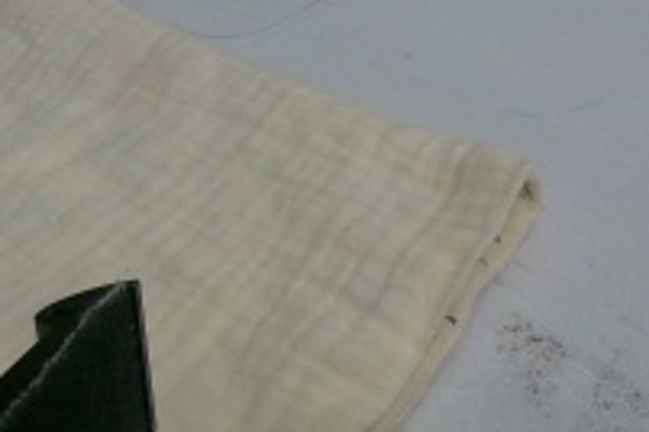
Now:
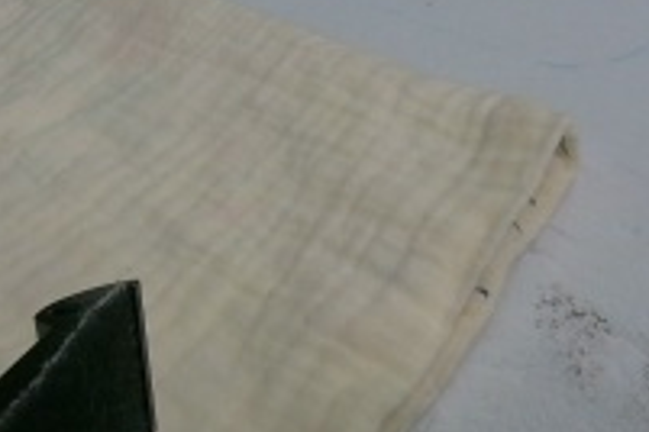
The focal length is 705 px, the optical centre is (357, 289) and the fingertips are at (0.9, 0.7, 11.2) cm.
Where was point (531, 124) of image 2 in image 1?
[497, 169]
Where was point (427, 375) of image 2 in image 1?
[401, 395]
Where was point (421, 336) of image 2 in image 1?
[396, 360]
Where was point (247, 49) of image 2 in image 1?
[241, 99]
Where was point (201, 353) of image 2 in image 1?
[197, 375]
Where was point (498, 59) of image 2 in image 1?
[470, 110]
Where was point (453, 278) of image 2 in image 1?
[426, 308]
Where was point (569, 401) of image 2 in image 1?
[527, 417]
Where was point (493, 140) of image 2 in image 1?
[463, 184]
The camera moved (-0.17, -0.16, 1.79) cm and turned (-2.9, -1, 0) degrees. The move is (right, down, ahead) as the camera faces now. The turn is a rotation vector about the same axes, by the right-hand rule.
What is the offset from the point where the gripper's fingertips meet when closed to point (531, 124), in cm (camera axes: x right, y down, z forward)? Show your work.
Match in image 1: (497, 169)
Lens distortion: small
Corrected for the turn = (497, 169) rotated by (2.9, 1, 0) degrees = (511, 131)
Disparity in x = 511 - 531 = -20 px
Pixels from centre = 511 - 357 = 154 px
Depth = (focal length * move right - pixels from centre * move ahead) / disparity = (705 * (-0.17) - 154 * 1.79) / (-20) = (-119.85 - 275.66) / (-20) = -395.51 / (-20) = 19.8 cm
Right of the camera = (x - centre x) * depth / focal length = (531 - 357) * 19.8 / 705 = 4.9 cm
Down from the camera = (y - centre y) * depth / focal length = (124 - 289) * 19.8 / 705 = -4.6 cm
Offset = (right, down, depth) - fingertips = (4.9, -4.6, 19.8) - (0.9, 0.7, 11.2) = (4.0, -5.3, 8.6) cm
Between the fingers? no
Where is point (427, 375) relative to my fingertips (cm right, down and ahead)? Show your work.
Match in image 1: (401, 395)
Lens distortion: small
Corrected for the turn = (401, 395) rotated by (2.9, 1, 0) degrees = (413, 359)
Disparity in y = 359 - 375 = -16 px
Pixels from centre = 359 - 289 = 70 px
Depth = (focal length * move down - pixels from centre * move ahead) / disparity = (705 * (-0.16) - 70 * 1.79) / (-16) = (-112.8 - 125.3) / (-16) = -238.1 / (-16) = 14.9 cm
Right of the camera = (x - centre x) * depth / focal length = (427 - 357) * 14.9 / 705 = 1.5 cm
Down from the camera = (y - centre y) * depth / focal length = (375 - 289) * 14.9 / 705 = 1.8 cm
Offset = (right, down, depth) - fingertips = (1.5, 1.8, 14.9) - (0.9, 0.7, 11.2) = (0.6, 1.1, 3.7) cm
Between the fingers? no
